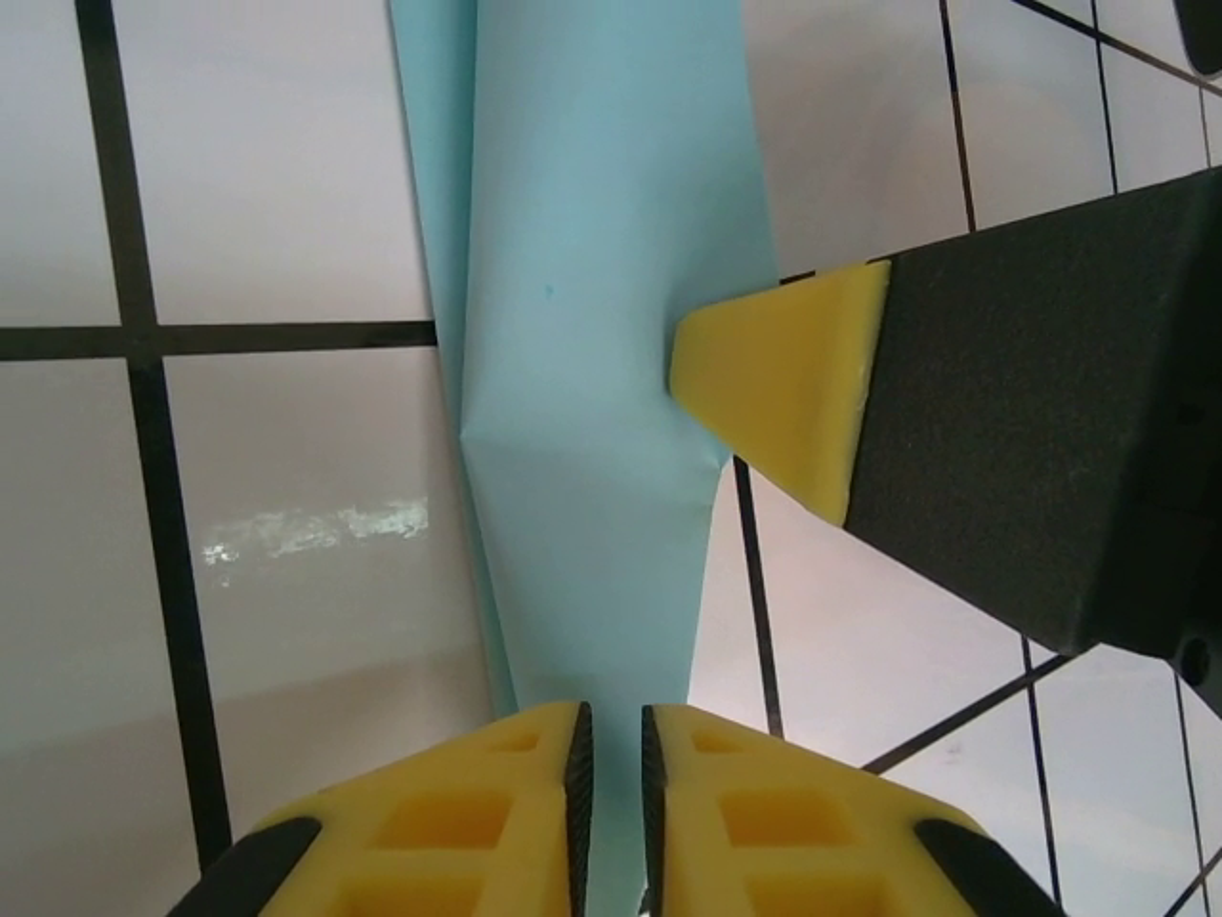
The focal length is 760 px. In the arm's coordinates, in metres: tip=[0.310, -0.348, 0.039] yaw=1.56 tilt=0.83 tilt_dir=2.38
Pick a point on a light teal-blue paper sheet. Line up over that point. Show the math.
Light teal-blue paper sheet: at (587, 167)
Going straight down, the gripper lands at: (501, 697)
Error right in the picture ≈ 0.007 m
Error up in the picture ≈ 0.084 m
Picture right, in the arm's axes = (cos(yaw), sin(yaw)) = (cos(1.56), sin(1.56)) = (0.011, 1.000)
Picture up, in the arm's axes = (-sin(yaw), cos(yaw)) = (-1.000, 0.011)
Move = error right · picture right + error up · picture up = 0.007 · (0.011, 1.000) + 0.084 · (-1.000, 0.011) = (-0.084, 0.008) m
Goal = tip + move = (0.310, -0.348) + (-0.084, 0.008) = (0.226, -0.340) m
Length of the move = √((-0.084)² + 0.008²) = 0.084 m
Lined up to begin with (within 0.02 m)? 0.084 ≥ 0.02, so no
